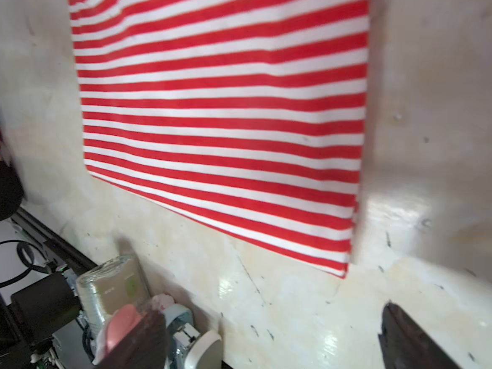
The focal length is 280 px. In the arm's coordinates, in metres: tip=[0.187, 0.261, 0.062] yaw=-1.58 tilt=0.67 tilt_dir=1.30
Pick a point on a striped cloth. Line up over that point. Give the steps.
Striped cloth: at (221, 12)
Going straight down, the gripper lands at: (335, 249)
Offset right in the image ~ -0.057 m
Offset up in the image ~ 0.097 m
Image right, in the arm's axes = (cos(yaw), sin(yaw)) = (cos(-1.58), sin(-1.58)) = (-0.009, -1.000)
Image up, in the arm's axes = (-sin(yaw), cos(yaw)) = (1.000, -0.009)
Move = offset right * image right + offset up * image up = -0.057 * (-0.009, -1.000) + 0.097 * (1.000, -0.009) = (0.098, 0.056) m
New position = tip + move = (0.187, 0.261) + (0.098, 0.056) = (0.285, 0.317) m
Distance to move = sqrt(0.098**2 + 0.056**2) = 0.113 m
Lined up before moving (within 0.02 m)? 0.113 >= 0.02, so no
